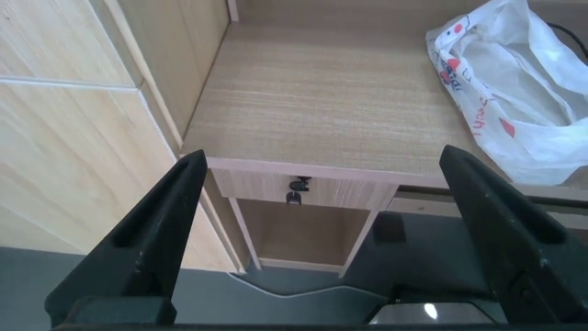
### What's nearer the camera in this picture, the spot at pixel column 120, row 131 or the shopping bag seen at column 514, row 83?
spot at pixel column 120, row 131

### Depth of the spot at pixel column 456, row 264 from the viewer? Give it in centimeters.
105.7

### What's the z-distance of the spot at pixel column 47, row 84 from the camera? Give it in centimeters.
32.8

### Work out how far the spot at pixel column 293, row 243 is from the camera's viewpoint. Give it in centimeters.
96.3

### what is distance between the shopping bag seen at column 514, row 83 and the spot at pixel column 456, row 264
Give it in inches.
30.0

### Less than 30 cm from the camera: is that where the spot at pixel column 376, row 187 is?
No.

